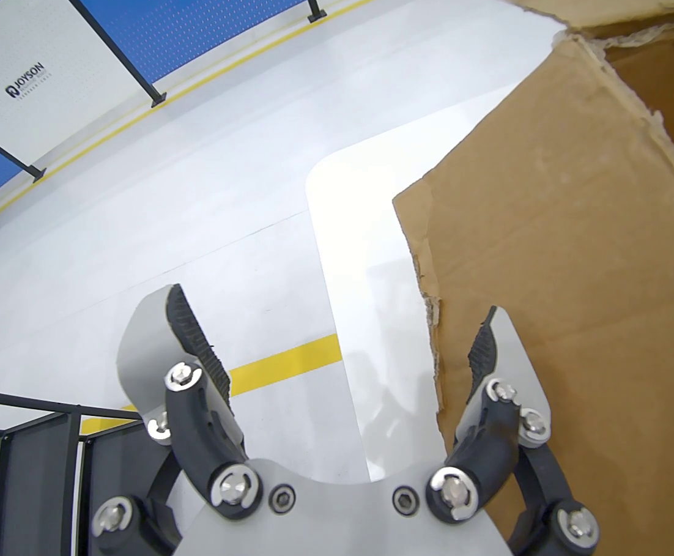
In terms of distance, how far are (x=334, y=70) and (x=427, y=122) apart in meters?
1.761

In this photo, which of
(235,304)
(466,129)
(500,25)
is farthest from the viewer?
(500,25)

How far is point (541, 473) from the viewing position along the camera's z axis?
0.066 metres

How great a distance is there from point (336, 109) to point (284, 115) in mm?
321

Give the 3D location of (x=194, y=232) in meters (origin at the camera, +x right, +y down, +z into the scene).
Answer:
(-0.706, -0.228, 1.469)

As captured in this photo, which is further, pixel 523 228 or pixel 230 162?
pixel 230 162

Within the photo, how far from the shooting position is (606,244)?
8.7 cm

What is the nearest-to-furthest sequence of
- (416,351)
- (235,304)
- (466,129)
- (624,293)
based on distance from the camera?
(624,293), (416,351), (466,129), (235,304)

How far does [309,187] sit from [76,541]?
123.5 centimetres

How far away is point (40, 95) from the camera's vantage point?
2169mm

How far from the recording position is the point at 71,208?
6.564 feet

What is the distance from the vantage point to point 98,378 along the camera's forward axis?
1.205 meters

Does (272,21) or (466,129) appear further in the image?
(272,21)

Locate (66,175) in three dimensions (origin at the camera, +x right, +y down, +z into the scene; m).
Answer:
(-2.162, -0.822, 2.287)

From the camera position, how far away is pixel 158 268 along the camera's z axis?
55.95 inches

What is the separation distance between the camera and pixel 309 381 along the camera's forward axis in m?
0.982

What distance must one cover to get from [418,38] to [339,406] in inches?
78.52

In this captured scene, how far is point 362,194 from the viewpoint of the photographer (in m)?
0.330

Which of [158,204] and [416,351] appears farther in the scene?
[158,204]

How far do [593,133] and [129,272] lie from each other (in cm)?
178.9

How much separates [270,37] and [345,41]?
29.78 inches

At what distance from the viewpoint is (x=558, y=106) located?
0.383 feet

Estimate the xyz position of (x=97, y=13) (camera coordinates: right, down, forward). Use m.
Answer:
(-1.641, -1.818, 1.915)
